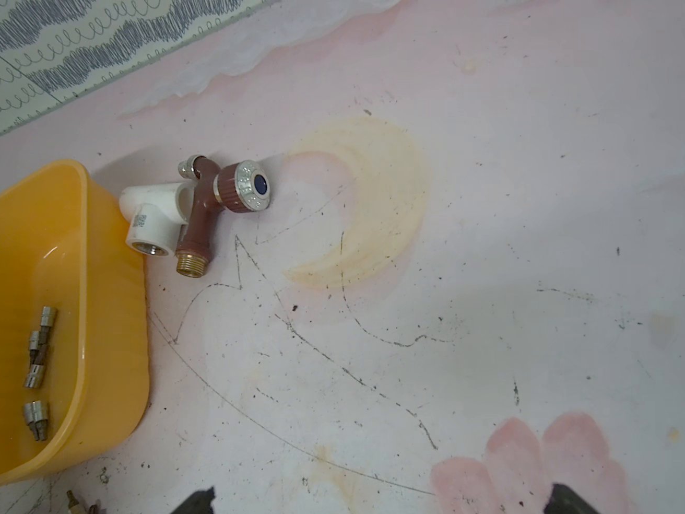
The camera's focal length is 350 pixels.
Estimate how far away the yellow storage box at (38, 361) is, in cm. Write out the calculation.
Real size ≈ 24.5 cm
Edge pixels: (29, 478), (56, 161)
Size in the image = √((56 − 29)² + (478 − 161)²) = 318 px
Depth = focal length × real size ÷ size in the image = 350 × 24.5 ÷ 318 = 27.0 cm
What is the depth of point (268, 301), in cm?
28.4
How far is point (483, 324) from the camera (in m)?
0.230
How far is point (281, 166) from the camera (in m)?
0.320
